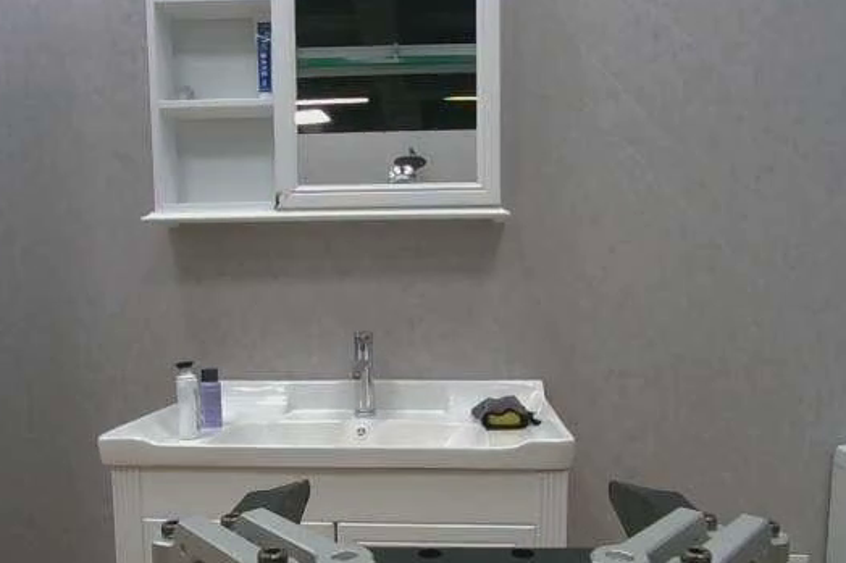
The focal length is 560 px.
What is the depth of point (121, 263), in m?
1.310
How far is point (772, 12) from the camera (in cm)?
119.0
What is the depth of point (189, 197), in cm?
127.0
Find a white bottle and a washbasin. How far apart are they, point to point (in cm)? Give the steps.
White bottle: at (188, 428), depth ~ 105.5 cm
Washbasin: at (281, 423), depth ~ 121.1 cm
Offset in the image plane ~ 13.8 cm
Depth offset = 121.1 - 105.5 = 15.6 cm
Straight-line distance = sqrt(offset in the image plane**2 + depth offset**2) = sqrt(13.8**2 + 15.6**2) = 20.8 cm
